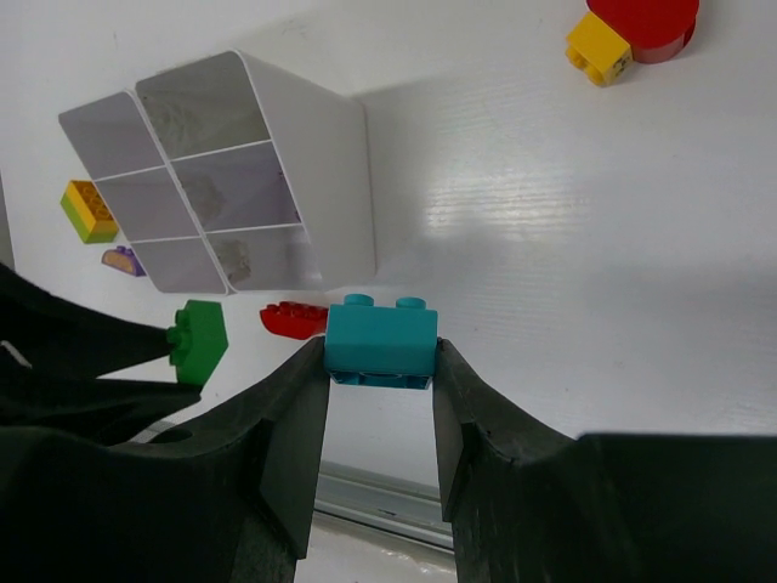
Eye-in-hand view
### how far apart the teal lego located at (380, 340) and the white containers located at (328, 170)
[A] 221 millimetres
[B] 443 millimetres
[C] 110 millimetres
[D] 891 millimetres
[A] 221 millimetres

### Tell me which of the teal lego located at (380, 340) and the white containers located at (328, 170) is more distant from the lens.
[A] the teal lego
[B] the white containers
[B] the white containers

### Before I do anything, I need to know how wide the teal lego located at (380, 340) is.
[A] 31 millimetres
[B] 18 millimetres
[A] 31 millimetres

